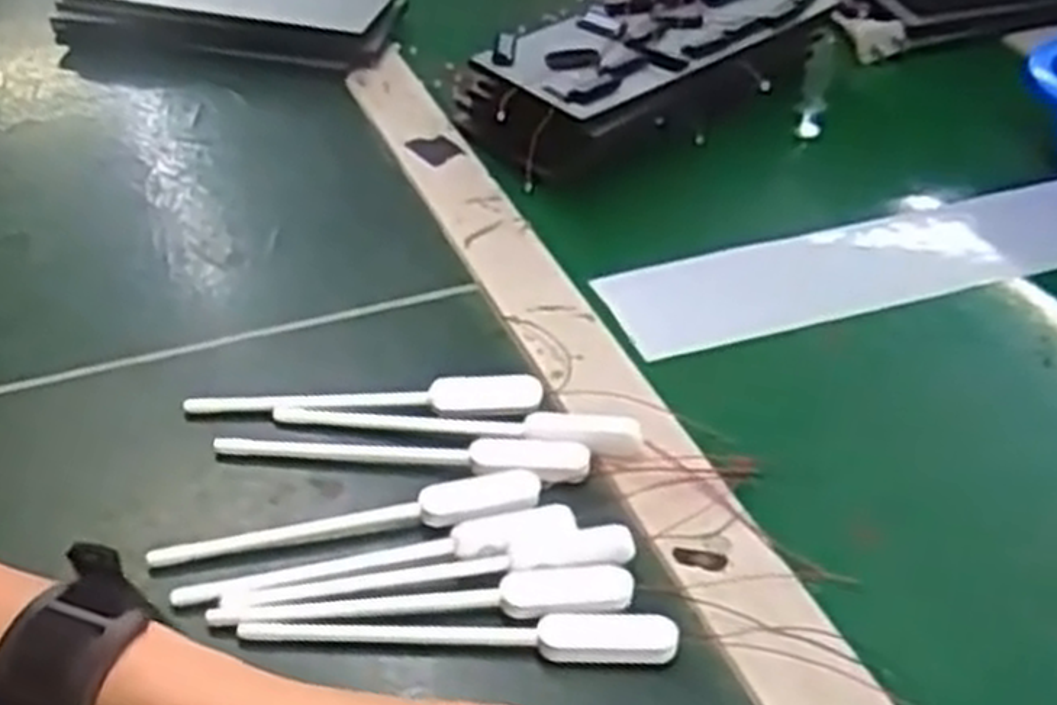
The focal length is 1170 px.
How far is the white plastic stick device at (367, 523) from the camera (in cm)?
43.2
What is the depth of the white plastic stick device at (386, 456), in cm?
45.2
